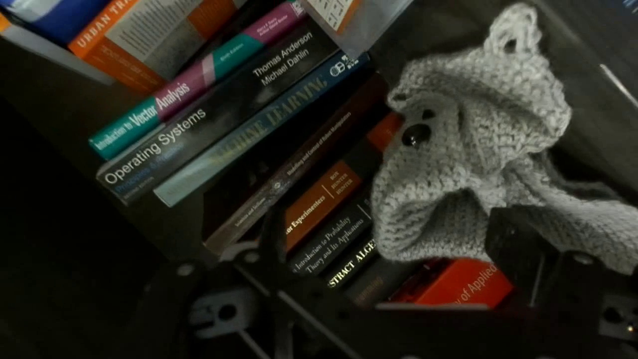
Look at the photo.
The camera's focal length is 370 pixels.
Prompt: What depth does the camera see the spot at pixel [53, 312] at?
A) 11.5 inches
B) 5.3 inches
C) 2.4 inches
D) 1.1 inches
Response: A

Prompt: Estimate how far from the lens the spot at pixel [208, 309] is.
A) 6.9 inches
B) 4.3 inches
Response: B

Prompt: Depth of the spot at pixel [238, 227] minus depth of the spot at pixel [523, 277]?
A) 7.9 inches
B) 5.4 inches
Response: A

